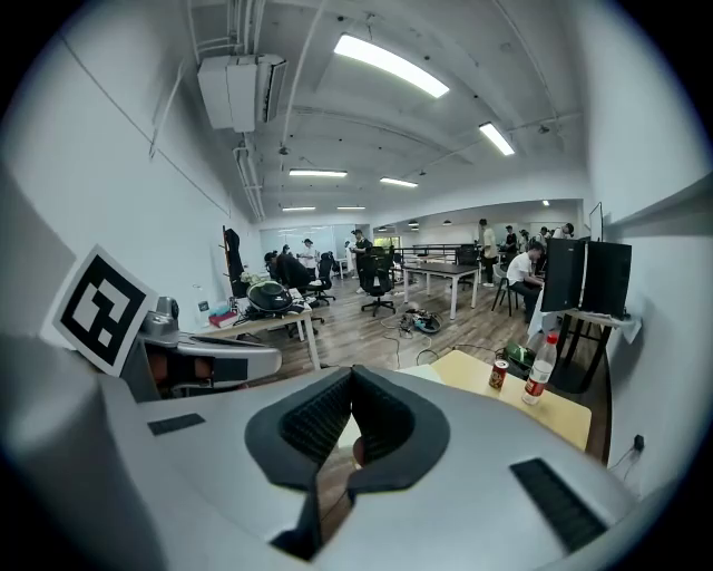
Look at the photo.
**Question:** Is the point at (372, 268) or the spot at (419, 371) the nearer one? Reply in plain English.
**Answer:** The spot at (419, 371), it seems.

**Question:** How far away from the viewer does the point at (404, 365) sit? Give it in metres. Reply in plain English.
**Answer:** It's roughly 1.61m from the lens.

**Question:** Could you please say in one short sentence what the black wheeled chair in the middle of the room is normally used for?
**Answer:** It is normally used for sitting on, such as while working at a desk.

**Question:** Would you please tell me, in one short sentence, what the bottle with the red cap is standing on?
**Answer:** The bottle is standing on the pale yellow table.

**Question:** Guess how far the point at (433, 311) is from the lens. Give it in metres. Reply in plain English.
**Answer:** It's roughly 2.79m from the lens.

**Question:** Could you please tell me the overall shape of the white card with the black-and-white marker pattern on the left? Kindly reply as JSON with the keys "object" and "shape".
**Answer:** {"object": "marker card", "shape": "square"}

